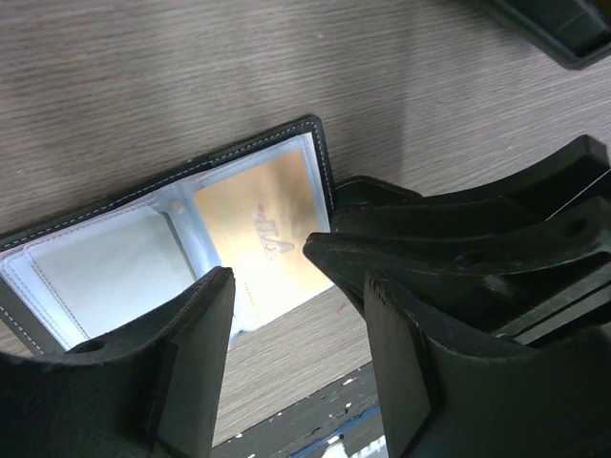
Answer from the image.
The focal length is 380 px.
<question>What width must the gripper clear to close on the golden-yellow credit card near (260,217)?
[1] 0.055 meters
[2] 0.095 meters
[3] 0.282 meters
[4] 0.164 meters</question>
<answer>[1]</answer>
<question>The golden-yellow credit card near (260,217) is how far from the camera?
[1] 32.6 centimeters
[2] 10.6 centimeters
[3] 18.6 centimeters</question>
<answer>[3]</answer>
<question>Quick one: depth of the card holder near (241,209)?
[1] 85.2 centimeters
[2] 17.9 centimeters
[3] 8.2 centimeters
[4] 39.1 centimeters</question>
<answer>[2]</answer>
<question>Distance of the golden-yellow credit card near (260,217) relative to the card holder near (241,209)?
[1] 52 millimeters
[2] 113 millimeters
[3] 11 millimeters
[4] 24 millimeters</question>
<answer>[3]</answer>
